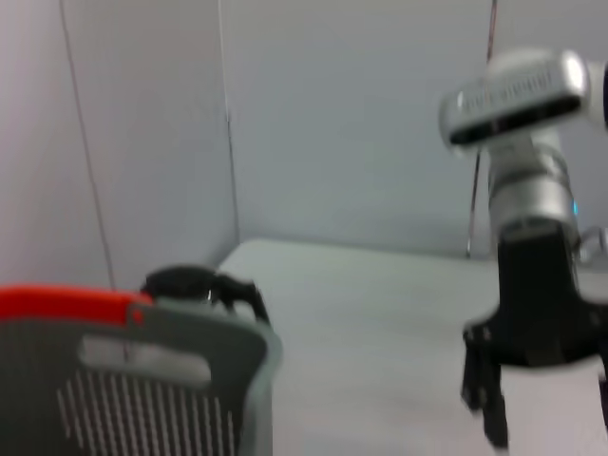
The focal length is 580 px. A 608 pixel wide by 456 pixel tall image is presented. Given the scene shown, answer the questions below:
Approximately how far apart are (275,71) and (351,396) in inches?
19.91

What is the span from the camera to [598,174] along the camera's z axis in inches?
31.44

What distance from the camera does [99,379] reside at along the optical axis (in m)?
0.464

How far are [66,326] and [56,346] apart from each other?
0.074ft

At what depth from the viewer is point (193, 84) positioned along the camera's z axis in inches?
30.94

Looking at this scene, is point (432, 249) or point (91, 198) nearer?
point (91, 198)

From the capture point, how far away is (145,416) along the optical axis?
1.517 feet

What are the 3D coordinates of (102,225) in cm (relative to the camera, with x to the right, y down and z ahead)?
(-20.3, -0.6, 60.3)

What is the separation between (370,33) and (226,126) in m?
0.261

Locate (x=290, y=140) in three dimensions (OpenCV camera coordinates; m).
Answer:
(-0.012, -0.145, 0.910)

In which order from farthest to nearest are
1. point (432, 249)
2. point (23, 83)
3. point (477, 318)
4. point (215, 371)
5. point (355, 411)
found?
point (432, 249), point (477, 318), point (355, 411), point (23, 83), point (215, 371)

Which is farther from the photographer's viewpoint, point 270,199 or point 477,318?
point 270,199

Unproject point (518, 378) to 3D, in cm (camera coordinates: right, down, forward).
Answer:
(22.7, 15.1, 60.1)

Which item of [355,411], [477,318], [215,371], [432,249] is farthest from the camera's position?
[432,249]

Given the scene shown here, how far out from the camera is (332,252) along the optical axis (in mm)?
887

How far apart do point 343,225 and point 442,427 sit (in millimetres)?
449

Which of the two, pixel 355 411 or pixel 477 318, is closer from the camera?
pixel 355 411

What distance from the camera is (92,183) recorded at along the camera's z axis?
58.1 cm

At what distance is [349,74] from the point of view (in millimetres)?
841

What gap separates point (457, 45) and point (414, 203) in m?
0.236

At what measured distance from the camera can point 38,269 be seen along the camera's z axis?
1.709 ft

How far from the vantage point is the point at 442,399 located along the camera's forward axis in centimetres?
57.5

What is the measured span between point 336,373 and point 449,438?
13.7 cm
